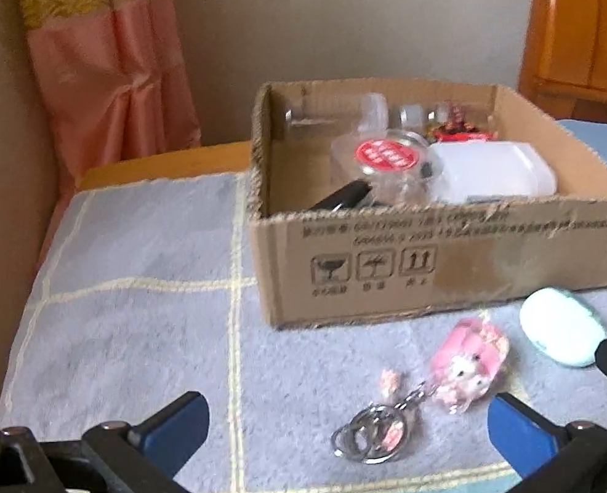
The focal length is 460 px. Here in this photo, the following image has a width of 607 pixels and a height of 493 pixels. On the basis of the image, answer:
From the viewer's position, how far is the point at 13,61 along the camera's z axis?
537 mm

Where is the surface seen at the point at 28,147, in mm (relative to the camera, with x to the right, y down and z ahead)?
(-427, -161, 609)

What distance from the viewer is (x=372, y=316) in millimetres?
268

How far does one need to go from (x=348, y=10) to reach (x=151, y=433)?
937 millimetres

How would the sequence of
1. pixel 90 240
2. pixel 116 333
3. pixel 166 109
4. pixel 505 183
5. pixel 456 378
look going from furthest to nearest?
pixel 166 109, pixel 90 240, pixel 505 183, pixel 116 333, pixel 456 378

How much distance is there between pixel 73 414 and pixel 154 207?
201mm

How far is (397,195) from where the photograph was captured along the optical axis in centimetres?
29.8

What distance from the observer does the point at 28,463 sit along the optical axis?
0.230 ft

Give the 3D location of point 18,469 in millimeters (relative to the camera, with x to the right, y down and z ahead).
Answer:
(-62, 45, 75)

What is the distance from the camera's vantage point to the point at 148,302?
11.24 inches

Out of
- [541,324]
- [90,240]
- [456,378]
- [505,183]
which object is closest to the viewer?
[456,378]

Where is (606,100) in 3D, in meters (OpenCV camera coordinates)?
(0.609, -0.319, 0.762)

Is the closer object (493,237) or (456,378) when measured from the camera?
(456,378)

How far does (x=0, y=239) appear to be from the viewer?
1.752 feet

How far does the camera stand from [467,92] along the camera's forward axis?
0.437 metres

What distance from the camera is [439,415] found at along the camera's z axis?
0.710 feet

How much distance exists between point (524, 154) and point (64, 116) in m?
0.653

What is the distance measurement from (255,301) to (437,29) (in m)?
0.848

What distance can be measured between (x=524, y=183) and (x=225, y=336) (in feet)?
0.745

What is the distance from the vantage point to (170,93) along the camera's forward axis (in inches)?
29.06

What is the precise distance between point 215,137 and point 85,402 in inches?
33.99

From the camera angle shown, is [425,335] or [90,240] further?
[90,240]
